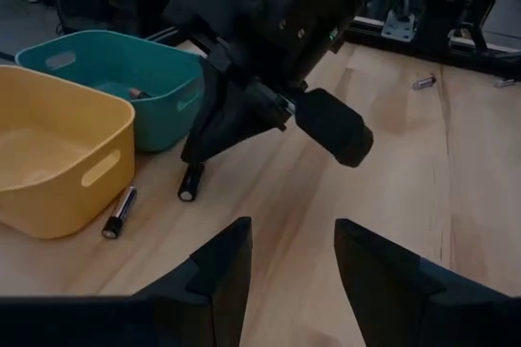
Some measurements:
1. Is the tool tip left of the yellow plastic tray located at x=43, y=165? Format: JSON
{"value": false}
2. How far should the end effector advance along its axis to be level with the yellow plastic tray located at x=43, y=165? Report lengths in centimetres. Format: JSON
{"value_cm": 14.7}
